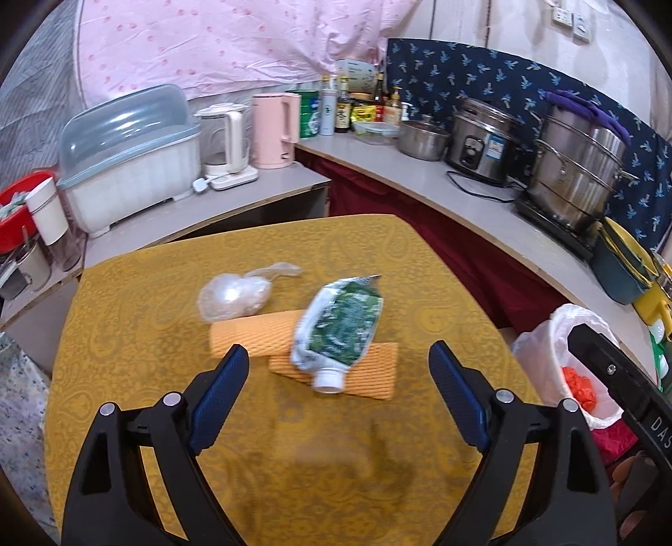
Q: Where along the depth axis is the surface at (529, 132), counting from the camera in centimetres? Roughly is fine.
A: 66 cm.
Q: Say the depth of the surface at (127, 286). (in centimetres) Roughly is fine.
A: 32 cm.
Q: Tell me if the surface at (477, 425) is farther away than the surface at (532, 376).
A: No.
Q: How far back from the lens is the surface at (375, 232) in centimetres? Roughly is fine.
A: 47 cm.
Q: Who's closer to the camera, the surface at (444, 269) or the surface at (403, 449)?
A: The surface at (403, 449).
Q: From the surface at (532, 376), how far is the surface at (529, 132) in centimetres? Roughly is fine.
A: 89 cm.
